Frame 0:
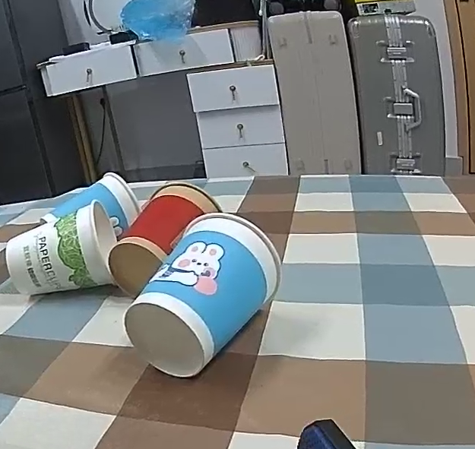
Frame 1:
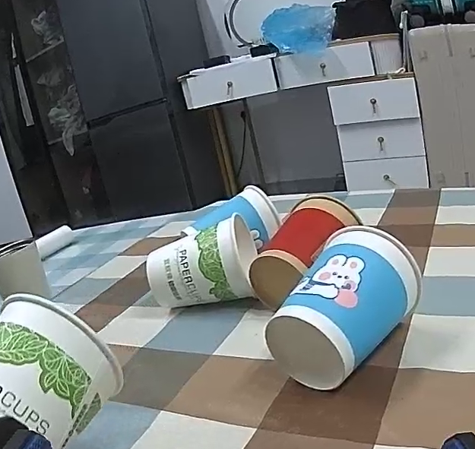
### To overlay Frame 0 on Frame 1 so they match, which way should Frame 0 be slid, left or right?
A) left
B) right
B)

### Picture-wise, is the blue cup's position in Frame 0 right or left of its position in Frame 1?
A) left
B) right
A)

